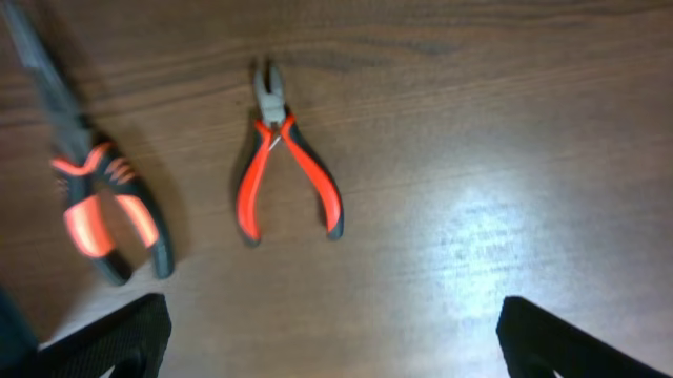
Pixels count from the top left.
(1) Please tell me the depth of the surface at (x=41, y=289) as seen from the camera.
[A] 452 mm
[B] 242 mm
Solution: B
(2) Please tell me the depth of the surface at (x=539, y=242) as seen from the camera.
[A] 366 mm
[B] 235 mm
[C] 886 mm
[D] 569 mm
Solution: B
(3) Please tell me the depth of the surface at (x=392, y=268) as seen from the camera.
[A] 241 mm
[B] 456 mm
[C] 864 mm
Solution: A
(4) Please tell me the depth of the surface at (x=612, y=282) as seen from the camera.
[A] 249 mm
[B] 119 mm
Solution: A
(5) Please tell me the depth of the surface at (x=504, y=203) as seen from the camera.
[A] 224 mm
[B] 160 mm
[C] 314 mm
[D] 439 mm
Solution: A
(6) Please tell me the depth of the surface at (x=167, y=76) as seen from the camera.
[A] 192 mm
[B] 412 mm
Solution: A
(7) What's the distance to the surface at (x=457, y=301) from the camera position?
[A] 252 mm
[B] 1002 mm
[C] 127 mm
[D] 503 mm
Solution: A
